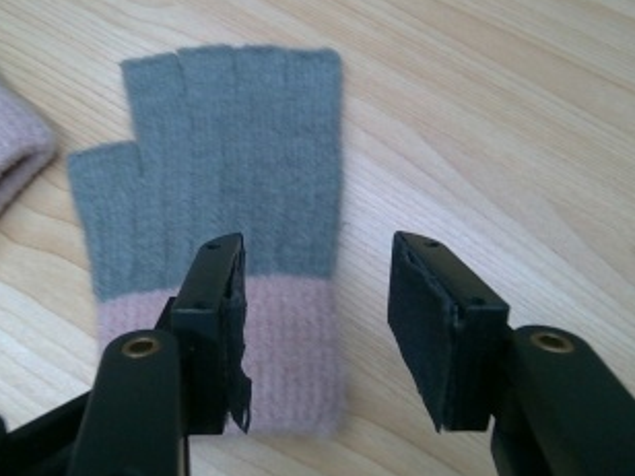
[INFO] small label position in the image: no small label in this image
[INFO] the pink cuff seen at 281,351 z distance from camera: 0.16 m
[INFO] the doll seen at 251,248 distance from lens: no doll visible
